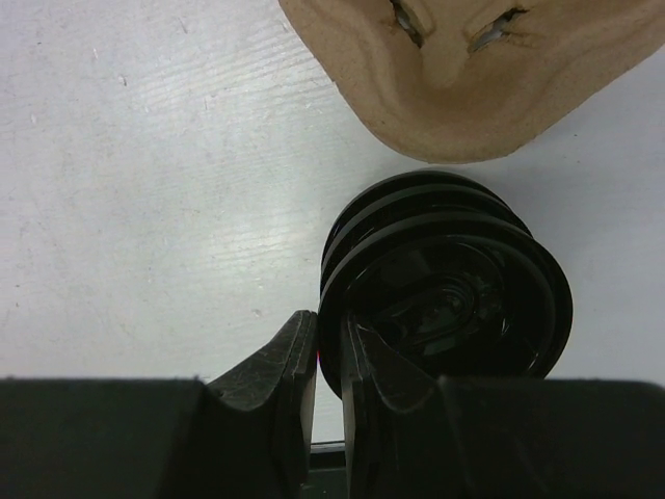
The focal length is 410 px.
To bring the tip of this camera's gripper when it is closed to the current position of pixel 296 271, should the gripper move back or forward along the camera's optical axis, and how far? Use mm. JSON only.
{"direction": "forward", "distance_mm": 63}

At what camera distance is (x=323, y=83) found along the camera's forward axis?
180 mm

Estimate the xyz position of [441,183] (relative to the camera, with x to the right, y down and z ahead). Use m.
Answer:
(0.044, -0.026, 0.164)

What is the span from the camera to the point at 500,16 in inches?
5.55

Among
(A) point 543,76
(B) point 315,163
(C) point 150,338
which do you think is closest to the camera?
(A) point 543,76

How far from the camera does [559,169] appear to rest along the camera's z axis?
0.179m

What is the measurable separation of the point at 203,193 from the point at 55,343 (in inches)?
5.66

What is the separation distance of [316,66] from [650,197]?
0.158m

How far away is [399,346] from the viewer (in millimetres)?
164

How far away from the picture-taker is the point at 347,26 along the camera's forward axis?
0.113m

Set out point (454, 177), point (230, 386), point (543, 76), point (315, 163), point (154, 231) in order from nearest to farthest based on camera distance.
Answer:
point (230, 386) → point (543, 76) → point (454, 177) → point (315, 163) → point (154, 231)

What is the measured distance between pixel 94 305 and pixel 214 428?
239 mm

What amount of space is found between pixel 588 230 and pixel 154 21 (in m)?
0.218

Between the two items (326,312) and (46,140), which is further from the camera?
(46,140)

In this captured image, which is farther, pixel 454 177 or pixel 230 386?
pixel 454 177

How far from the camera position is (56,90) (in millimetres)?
196

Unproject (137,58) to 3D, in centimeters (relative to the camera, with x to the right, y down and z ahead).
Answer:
(-8.9, -8.7, 18.6)

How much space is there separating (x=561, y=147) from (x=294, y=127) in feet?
0.387

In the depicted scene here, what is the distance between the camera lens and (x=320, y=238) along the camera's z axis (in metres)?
0.205

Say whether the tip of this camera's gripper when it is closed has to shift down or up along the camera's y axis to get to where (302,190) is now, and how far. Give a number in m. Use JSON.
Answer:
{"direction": "up", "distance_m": 0.046}

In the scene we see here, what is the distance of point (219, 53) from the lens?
0.181 meters

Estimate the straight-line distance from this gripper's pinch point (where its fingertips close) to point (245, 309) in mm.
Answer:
88

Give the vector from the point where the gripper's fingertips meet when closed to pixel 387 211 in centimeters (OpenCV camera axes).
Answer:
(2.5, -3.3, 0.8)

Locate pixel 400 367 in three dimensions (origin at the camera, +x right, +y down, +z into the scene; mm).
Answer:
(15, 26, 87)

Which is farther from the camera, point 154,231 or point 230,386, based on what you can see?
point 154,231

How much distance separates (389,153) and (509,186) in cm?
5.6

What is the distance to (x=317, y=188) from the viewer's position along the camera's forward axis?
0.643 ft
